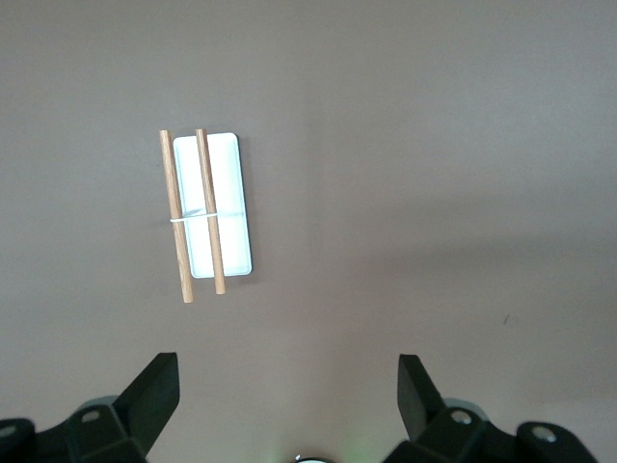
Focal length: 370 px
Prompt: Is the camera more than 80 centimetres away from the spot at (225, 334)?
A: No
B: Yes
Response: A

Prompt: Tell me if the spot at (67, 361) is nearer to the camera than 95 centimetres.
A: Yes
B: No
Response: A

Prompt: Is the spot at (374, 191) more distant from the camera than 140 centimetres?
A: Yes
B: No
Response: B

